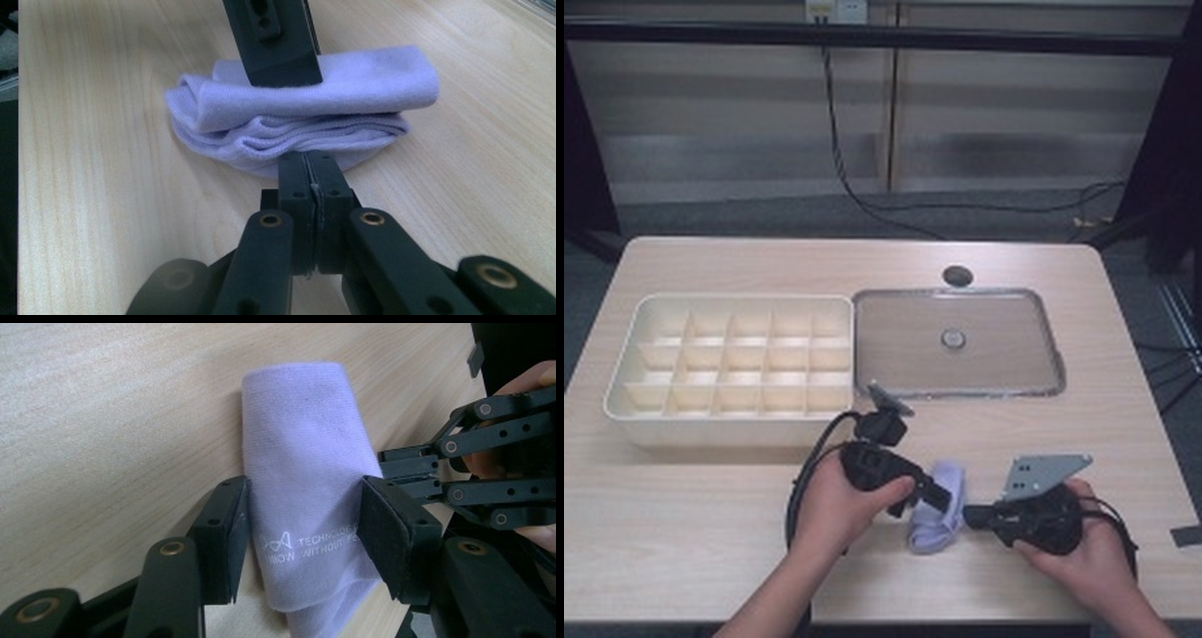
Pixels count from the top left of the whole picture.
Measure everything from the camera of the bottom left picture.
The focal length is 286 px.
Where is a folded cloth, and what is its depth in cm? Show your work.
Pixel: (302, 435)
Opposite edges: (250, 508), (359, 494)
Apparent size = √((359 - 250)² + (508 - 494)²) = 110 px
True size ≈ 3.7 cm
Depth = focal length × true size / apparent size = 286 × 3.7 / 110 = 9.6 cm
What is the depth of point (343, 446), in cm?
9.4
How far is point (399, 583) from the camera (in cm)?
6.9
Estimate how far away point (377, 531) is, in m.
0.081
